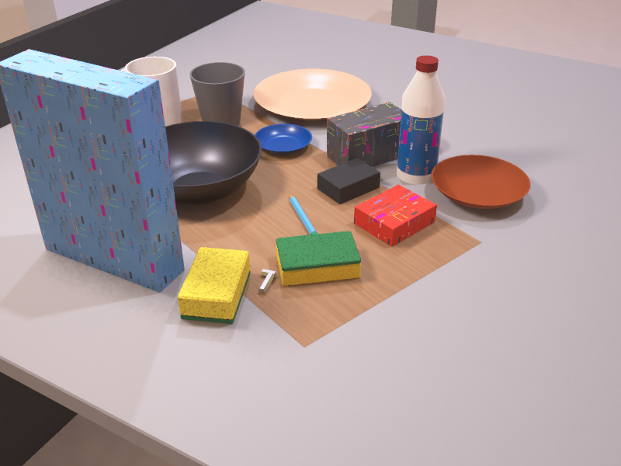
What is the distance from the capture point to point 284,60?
1.448 metres

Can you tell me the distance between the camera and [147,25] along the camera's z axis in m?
1.445

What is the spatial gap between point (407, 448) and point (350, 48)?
3.343 feet

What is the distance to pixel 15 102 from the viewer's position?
795 mm

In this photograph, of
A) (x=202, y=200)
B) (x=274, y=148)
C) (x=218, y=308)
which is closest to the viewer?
(x=218, y=308)

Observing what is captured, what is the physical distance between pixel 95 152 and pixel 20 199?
0.315m

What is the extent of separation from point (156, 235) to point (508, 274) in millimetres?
431

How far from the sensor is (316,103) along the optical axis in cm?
127.2

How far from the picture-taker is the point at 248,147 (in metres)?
1.060

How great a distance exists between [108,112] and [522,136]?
0.717m

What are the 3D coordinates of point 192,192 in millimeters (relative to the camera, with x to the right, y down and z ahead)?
(-158, -54, 946)

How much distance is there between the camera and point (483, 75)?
1381mm

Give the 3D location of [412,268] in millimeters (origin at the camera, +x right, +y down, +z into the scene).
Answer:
(128, 44, 892)

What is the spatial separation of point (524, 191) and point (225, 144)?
0.447 meters

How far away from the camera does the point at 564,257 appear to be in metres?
0.910

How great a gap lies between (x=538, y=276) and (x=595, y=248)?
0.107m

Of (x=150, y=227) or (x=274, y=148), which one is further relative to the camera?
(x=274, y=148)

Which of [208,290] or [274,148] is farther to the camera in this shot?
[274,148]

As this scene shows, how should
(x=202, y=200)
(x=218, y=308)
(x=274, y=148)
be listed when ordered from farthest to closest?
(x=274, y=148) > (x=202, y=200) > (x=218, y=308)

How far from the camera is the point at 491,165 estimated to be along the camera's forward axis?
1066mm

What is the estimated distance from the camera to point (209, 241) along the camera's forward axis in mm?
939

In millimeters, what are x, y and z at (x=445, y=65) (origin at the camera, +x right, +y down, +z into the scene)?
(270, -336, 1422)
